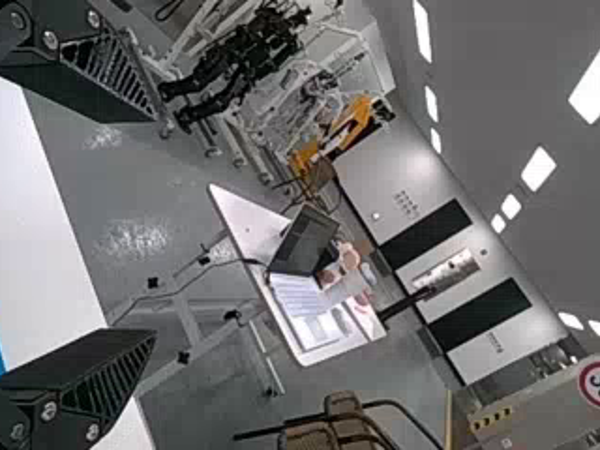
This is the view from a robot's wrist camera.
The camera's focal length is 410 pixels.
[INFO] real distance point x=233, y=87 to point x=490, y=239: 636 cm
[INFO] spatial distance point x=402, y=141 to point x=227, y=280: 616 cm
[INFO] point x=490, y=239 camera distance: 781 cm
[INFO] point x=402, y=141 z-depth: 784 cm
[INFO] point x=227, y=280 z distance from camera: 253 cm
